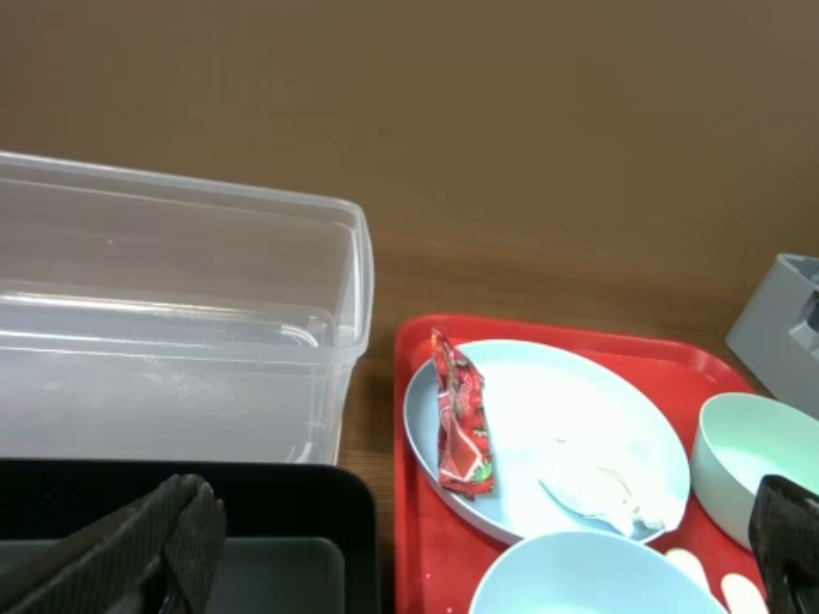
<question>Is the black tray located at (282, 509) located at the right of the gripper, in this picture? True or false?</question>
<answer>false</answer>
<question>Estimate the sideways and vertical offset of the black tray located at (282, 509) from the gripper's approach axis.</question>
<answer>left: 9.7 centimeters and down: 12.9 centimeters</answer>
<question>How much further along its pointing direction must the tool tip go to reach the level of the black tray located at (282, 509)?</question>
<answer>12.3 centimeters</answer>
